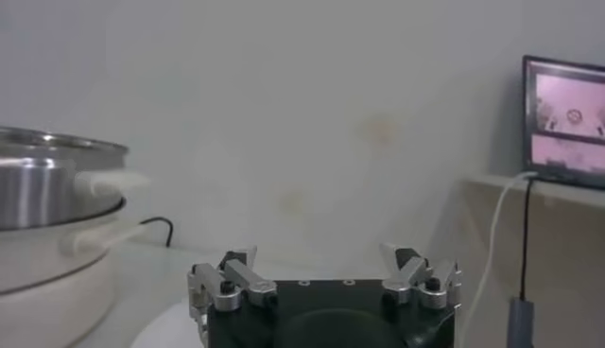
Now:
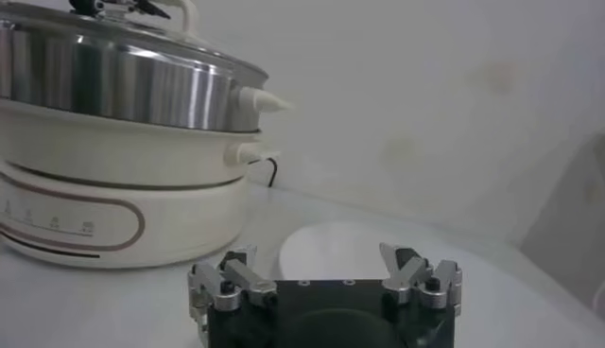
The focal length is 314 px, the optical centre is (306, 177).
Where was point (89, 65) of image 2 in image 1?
out of view
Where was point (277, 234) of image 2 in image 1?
[153, 311]
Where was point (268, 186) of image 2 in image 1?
[166, 246]
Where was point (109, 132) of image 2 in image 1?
out of view
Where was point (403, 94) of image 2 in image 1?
[293, 147]
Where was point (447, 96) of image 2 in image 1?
[334, 148]
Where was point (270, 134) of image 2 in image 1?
[164, 192]
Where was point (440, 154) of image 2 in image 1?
[333, 202]
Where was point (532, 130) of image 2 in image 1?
[411, 175]
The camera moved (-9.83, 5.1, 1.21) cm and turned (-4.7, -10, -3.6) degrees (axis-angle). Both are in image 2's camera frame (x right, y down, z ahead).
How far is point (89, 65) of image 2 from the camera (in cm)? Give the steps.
Match in image 1: out of view, so can't triangulate
Estimated depth ≈ 24.3 cm
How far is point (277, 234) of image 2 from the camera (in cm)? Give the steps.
Match in image 1: (153, 311)
Lens distortion: small
With the camera's turn undone = (153, 311) rotated by (4.7, 10, 3.6) degrees = (213, 267)
Disparity in x = 213 - 277 = -64 px
Pixels from centre = 213 - 306 = -93 px
Depth = (focal length · move right - pixels from centre · move ahead) / disparity = (314 · (-9.83) - (-93) · 1.21) / (-64) = (-3086.62 - (-112.53)) / (-64) = -2974.09 / (-64) = 46.5 cm
